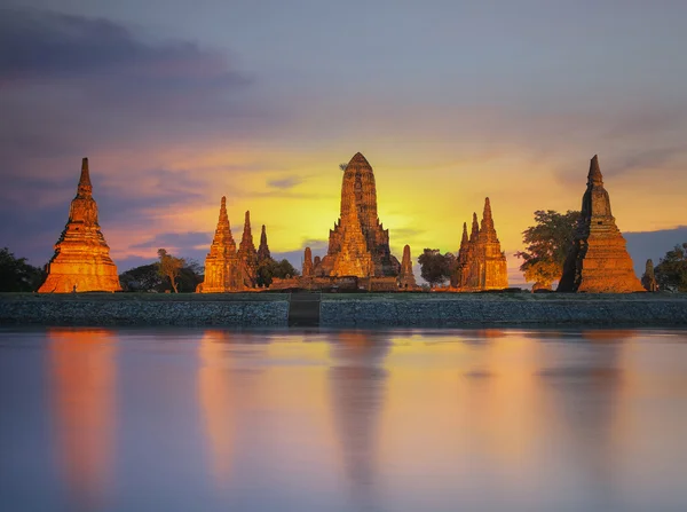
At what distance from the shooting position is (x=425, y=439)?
6.66m

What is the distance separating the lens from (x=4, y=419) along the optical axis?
744 centimetres

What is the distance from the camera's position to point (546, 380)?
33.9ft

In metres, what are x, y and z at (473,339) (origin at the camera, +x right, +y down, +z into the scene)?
(2.82, 1.81, 17.98)

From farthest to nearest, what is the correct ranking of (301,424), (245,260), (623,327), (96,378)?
(245,260)
(623,327)
(96,378)
(301,424)

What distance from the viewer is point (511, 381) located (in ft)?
33.6

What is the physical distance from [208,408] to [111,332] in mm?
13300

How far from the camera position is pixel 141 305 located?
25422 millimetres

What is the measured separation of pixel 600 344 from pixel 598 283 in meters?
17.3

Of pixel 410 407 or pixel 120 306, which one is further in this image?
pixel 120 306

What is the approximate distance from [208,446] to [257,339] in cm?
1180

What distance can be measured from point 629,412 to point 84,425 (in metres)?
5.01

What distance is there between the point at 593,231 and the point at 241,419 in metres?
28.6

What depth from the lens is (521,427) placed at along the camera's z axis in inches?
280

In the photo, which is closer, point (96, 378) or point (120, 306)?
point (96, 378)

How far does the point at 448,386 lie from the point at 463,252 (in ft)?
207

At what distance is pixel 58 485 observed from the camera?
16.9 ft

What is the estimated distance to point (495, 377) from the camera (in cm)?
1070

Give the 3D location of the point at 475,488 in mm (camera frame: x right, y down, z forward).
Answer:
(817, 1436, 5125)

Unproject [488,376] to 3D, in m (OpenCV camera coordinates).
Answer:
(1.90, 1.57, 10.86)

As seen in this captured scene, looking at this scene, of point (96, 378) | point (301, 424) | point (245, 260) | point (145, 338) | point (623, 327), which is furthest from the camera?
point (245, 260)

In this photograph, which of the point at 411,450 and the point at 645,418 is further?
the point at 645,418

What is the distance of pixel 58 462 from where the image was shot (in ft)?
18.9
